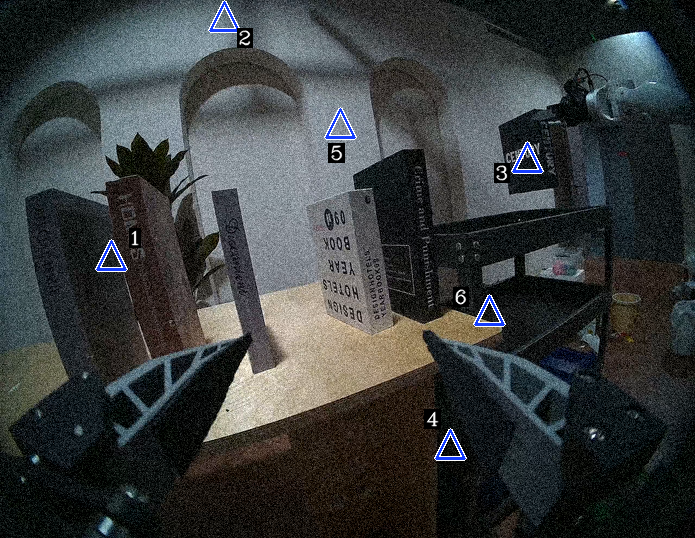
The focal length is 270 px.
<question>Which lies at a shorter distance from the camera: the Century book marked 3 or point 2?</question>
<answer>Century book marked 3</answer>
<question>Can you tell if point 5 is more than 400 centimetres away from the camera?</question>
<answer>Nope.</answer>
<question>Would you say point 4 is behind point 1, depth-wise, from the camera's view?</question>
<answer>Yep.</answer>
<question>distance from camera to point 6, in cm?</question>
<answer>80.2</answer>
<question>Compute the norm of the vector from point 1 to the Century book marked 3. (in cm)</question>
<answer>98.1</answer>
